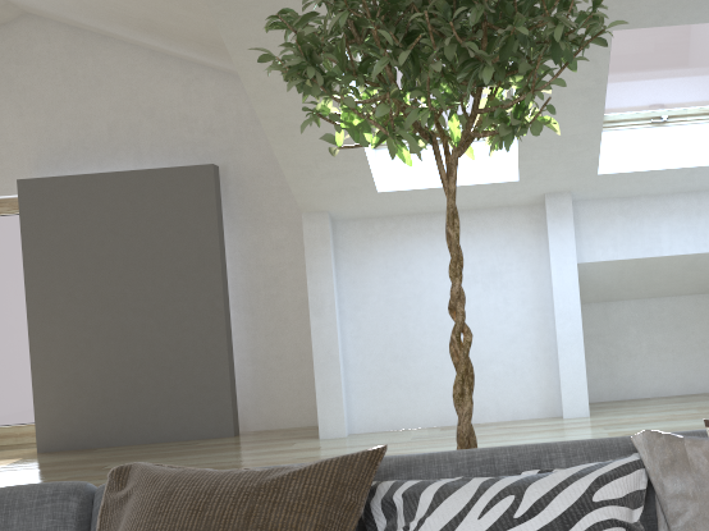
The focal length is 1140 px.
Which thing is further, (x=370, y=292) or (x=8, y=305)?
(x=8, y=305)

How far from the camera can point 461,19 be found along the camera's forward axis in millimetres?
2568

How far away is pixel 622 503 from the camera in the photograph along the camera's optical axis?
2.00 meters

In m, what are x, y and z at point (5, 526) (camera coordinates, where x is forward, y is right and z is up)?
(2.30, -0.66, -0.50)

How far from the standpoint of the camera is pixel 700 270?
8.86 meters

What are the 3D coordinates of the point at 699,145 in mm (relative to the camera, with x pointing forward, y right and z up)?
(8168, 2544, 895)

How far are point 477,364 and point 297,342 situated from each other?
69.6 inches

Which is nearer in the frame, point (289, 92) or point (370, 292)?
point (289, 92)

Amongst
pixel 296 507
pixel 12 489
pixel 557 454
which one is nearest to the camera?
pixel 296 507

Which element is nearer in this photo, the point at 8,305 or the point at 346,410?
the point at 346,410

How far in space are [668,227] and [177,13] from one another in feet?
12.8

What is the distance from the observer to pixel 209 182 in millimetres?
9585

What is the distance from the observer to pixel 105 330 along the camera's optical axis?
9.66m

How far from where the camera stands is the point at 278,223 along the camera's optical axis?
983cm

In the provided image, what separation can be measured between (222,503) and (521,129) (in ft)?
3.63

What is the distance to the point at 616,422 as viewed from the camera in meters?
7.91

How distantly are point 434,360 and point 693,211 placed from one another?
7.59 ft

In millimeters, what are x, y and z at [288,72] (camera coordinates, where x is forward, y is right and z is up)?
(2489, -138, 415)

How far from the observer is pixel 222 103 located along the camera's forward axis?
9914 mm

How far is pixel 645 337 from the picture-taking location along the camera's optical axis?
939 cm

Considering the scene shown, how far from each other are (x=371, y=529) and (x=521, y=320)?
6691 millimetres

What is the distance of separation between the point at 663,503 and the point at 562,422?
6317mm

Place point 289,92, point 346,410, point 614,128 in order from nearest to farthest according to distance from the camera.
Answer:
1. point 289,92
2. point 614,128
3. point 346,410
